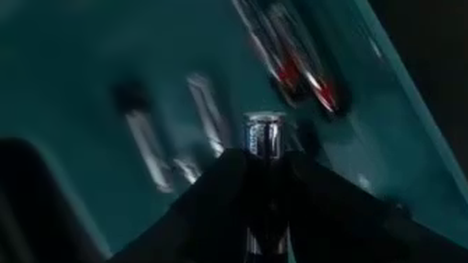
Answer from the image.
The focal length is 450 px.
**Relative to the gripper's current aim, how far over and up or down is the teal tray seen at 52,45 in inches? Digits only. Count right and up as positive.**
(-2.5, 0.8)

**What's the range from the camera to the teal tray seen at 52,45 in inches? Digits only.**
5.6

